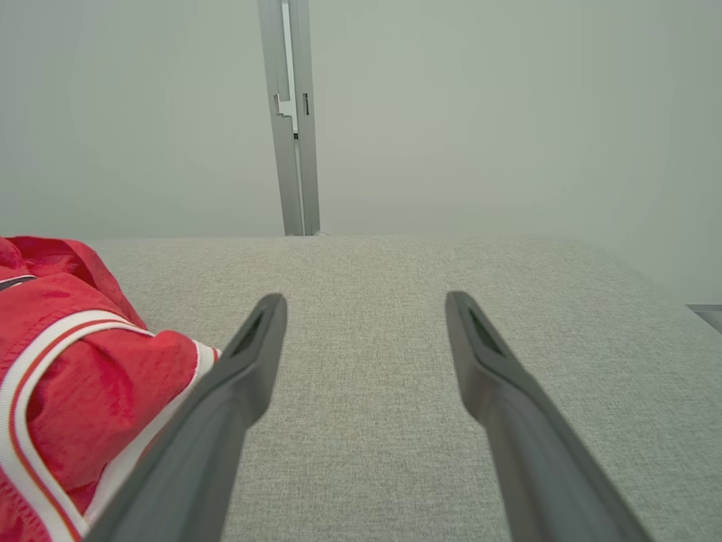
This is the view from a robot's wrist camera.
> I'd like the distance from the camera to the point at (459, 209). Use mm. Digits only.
794
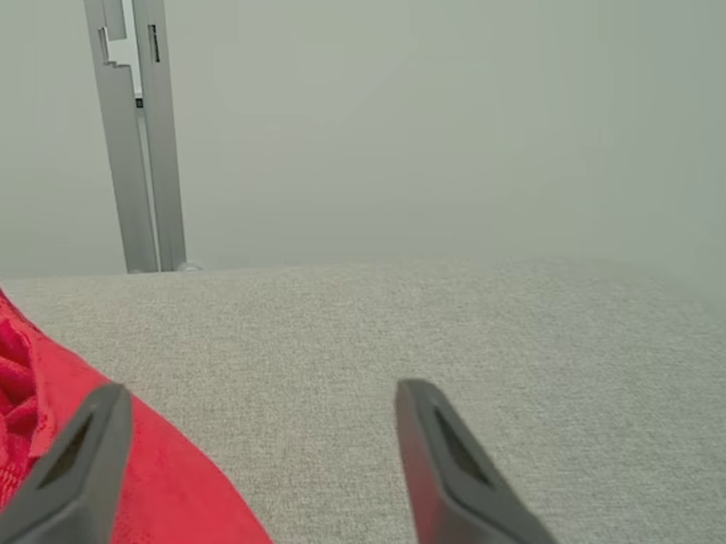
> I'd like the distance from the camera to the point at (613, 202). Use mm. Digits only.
825
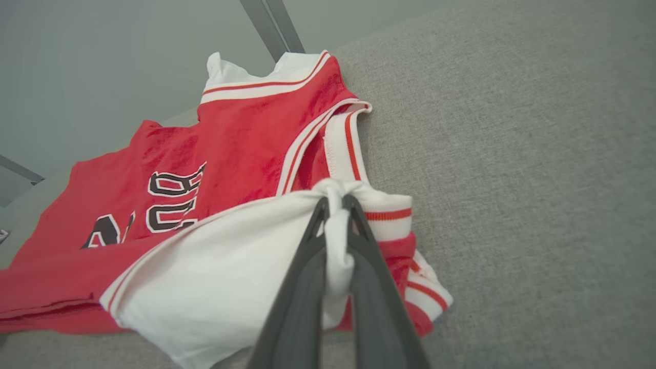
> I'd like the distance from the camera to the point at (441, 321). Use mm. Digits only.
109
